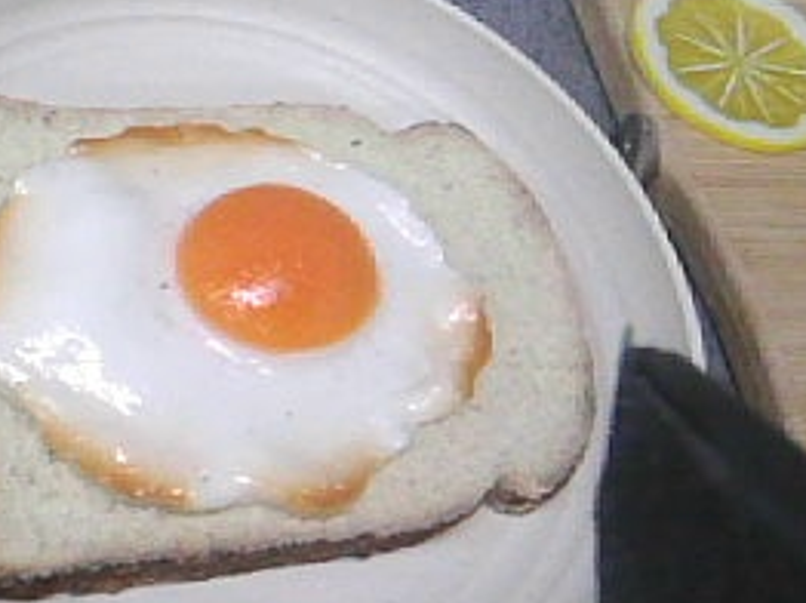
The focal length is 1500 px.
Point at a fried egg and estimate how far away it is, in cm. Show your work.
Pixel: (226, 321)
Endpoints: (72, 151), (370, 474)
Apparent span = √((370 - 72)² + (474 - 151)²) = 439 px
True span ≈ 8.9 cm
Distance = focal length · true span / apparent span = 1500 · 8.9 / 439 = 30.4 cm
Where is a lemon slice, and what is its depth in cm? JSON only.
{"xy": [724, 47], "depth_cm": 39.6}
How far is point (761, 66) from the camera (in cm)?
39.4
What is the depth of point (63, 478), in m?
0.276
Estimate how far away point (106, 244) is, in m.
0.298
